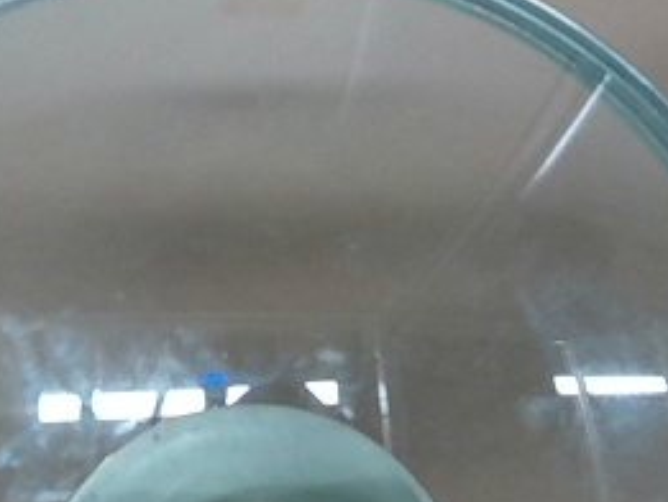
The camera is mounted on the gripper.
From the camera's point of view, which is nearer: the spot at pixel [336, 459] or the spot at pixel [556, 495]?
spot at pixel [336, 459]
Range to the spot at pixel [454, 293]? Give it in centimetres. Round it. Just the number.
40
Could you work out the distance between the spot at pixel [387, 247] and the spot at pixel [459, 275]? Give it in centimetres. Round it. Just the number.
3
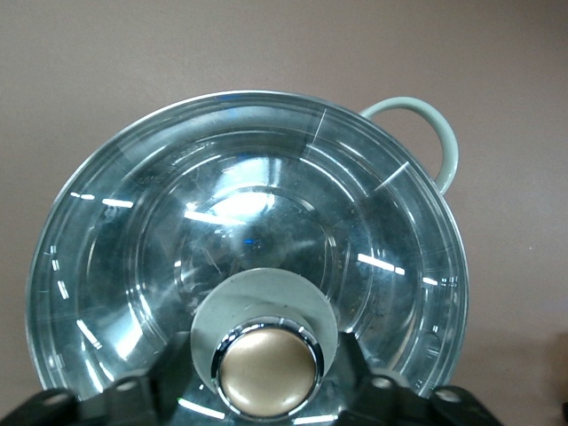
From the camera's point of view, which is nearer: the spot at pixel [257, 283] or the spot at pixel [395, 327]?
spot at pixel [257, 283]
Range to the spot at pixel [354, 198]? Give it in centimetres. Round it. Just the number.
21
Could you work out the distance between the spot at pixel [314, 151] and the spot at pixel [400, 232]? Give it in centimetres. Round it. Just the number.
7
